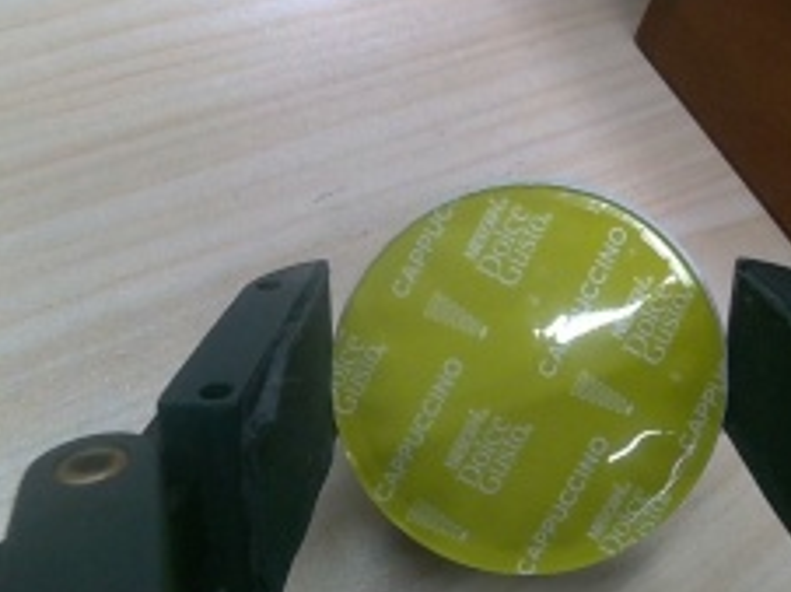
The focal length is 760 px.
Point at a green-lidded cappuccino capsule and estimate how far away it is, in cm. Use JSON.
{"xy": [533, 348], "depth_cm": 9.2}
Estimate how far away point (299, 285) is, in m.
0.091
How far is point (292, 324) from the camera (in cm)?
8.5
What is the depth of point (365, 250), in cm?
14.5
